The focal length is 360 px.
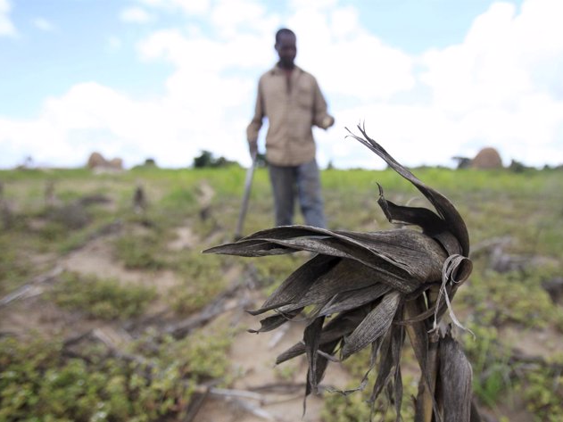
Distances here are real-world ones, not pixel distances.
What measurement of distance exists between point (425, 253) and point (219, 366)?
72.5 inches

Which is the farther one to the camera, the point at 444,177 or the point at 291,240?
the point at 444,177

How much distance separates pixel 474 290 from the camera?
114 inches

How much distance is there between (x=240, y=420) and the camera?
6.10ft

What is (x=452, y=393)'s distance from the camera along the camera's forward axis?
0.74 meters

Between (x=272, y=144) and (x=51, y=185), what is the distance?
474 centimetres

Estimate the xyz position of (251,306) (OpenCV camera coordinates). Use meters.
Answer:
(-0.25, 0.79, 2.96)

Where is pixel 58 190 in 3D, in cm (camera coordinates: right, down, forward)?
(-531, -49, 861)

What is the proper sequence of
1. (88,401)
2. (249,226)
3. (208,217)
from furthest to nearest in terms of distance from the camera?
(208,217)
(249,226)
(88,401)

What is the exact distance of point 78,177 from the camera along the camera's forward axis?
11860 mm

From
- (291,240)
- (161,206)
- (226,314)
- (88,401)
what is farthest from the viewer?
(161,206)

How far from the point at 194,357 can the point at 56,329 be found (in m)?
1.28

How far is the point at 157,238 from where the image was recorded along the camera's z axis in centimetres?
487

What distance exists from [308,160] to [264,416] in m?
2.21

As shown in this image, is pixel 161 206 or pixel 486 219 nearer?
pixel 486 219

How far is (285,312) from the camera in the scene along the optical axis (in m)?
0.71

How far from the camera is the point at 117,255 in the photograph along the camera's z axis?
425 cm

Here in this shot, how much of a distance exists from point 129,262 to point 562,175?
30.5ft

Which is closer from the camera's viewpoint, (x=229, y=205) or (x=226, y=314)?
(x=226, y=314)

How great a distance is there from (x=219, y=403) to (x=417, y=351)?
5.12ft

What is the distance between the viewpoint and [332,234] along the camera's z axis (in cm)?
64

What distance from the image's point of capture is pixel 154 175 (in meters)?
13.7

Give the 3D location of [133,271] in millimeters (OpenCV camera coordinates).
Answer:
(-1648, 676, 4002)
